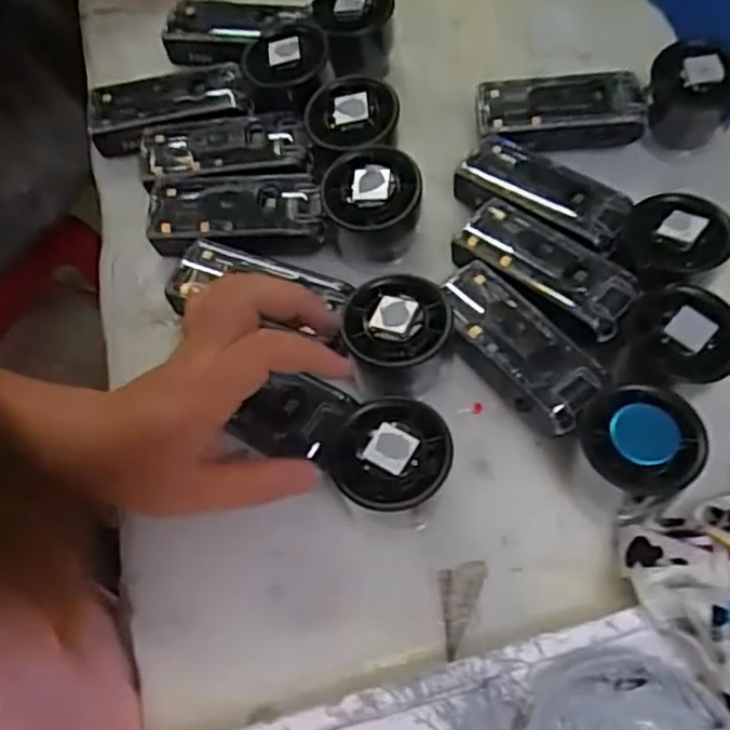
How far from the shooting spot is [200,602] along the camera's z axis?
38.1 centimetres

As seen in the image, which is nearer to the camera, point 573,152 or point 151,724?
point 151,724

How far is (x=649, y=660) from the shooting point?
337mm

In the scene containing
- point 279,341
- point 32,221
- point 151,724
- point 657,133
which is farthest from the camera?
point 32,221

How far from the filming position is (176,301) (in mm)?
442

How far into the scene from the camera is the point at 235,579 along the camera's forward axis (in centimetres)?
38.3

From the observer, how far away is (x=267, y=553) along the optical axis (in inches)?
15.13

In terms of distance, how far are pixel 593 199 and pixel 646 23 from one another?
9.60 inches

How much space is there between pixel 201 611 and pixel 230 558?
0.097ft

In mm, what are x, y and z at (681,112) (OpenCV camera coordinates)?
(208, -165, 488)

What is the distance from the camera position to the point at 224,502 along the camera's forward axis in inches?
13.49

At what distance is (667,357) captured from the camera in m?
0.386

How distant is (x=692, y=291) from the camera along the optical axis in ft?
1.309

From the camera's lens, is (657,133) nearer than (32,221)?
Yes

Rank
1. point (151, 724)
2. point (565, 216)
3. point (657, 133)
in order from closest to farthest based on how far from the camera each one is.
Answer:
point (151, 724)
point (565, 216)
point (657, 133)

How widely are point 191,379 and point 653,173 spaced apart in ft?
1.221

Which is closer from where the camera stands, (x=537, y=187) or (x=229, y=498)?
(x=229, y=498)

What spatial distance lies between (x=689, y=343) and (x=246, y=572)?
0.256m

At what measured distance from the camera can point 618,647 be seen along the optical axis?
1.135ft

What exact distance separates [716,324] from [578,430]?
91 millimetres

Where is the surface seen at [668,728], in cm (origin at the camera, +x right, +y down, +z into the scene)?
(13.2, 15.8, 32.3)

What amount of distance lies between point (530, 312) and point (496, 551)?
0.133m

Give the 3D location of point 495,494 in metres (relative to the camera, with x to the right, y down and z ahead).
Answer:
(0.070, 0.069, 0.399)
